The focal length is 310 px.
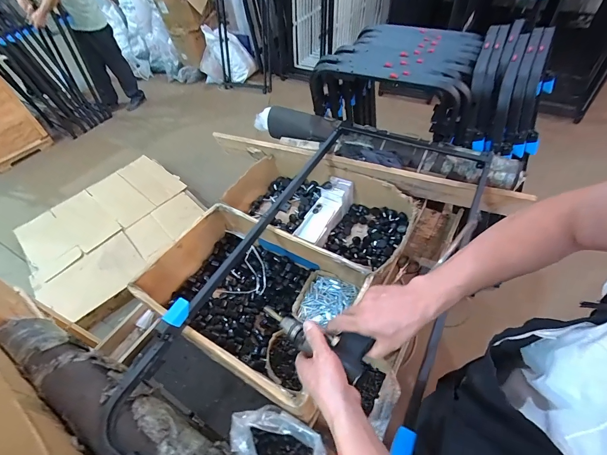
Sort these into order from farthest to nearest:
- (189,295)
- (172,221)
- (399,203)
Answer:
(172,221) → (399,203) → (189,295)

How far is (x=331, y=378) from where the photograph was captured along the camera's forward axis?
1.391 ft

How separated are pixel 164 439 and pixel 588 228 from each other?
2.405 feet

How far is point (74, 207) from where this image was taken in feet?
6.826

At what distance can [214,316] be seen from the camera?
858 mm

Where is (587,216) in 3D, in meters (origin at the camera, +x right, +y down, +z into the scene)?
(0.367, -0.014, 0.397)

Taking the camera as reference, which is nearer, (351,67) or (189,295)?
(189,295)

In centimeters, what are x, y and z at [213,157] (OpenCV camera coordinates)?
(-60.3, -47.3, 206.6)

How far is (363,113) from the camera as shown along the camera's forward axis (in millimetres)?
1475

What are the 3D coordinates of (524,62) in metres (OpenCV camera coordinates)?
(0.635, -0.473, 0.884)

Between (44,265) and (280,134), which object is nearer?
(280,134)

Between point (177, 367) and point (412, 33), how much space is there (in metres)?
1.324

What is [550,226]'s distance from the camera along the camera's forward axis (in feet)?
1.358

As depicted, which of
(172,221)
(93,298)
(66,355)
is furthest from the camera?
(172,221)

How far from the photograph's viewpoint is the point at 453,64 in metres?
0.958

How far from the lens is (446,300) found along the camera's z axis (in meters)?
0.452

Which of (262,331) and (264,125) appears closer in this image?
(262,331)

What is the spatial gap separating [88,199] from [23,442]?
6.595 feet

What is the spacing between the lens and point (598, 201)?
1.280 feet

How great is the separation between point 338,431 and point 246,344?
464 millimetres

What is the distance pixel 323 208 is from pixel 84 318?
4.696ft

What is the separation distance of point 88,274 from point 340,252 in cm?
150.1

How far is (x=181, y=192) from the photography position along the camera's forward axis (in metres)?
2.086
